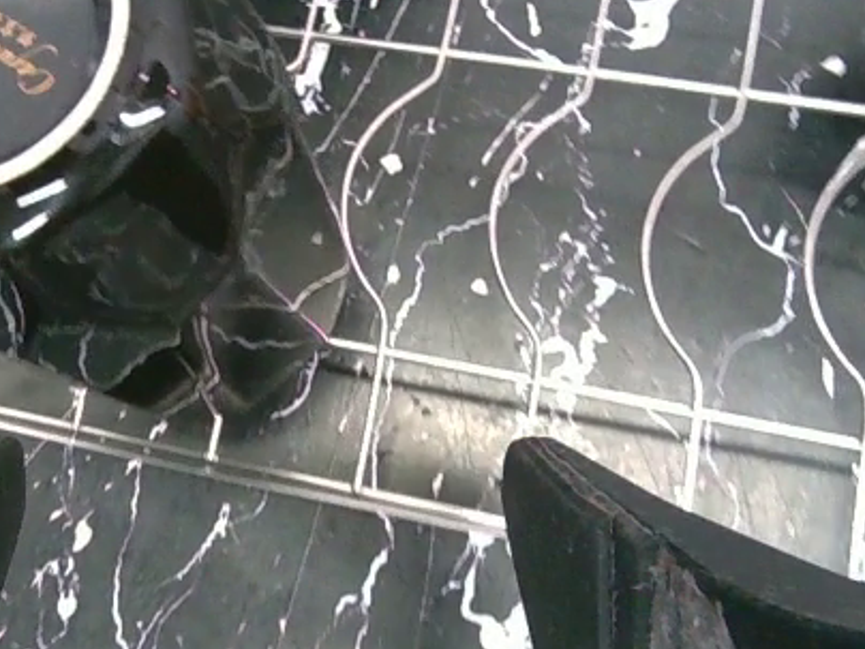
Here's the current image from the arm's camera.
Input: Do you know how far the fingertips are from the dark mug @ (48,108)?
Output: Approx. 2.7 in
